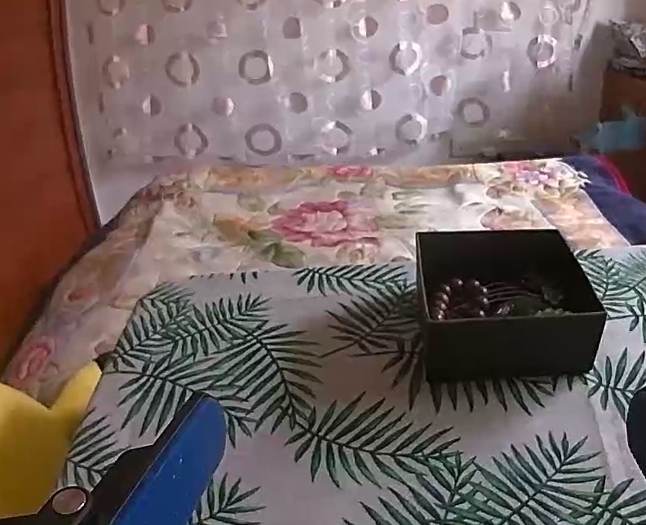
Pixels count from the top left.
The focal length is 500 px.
camera-to-point 56,357 distance ... 0.744 m
depth difference (point 143,275 farther than the fern-printed cloth located at 428,513) ... 0.729 m
depth at point 633,200 ... 1.182 m
farther from camera (point 566,215 vs point 475,313) ... Point 566,215
point 626,191 observed depth ... 1.303 m
estimated depth of point 250,399 ... 0.351 m
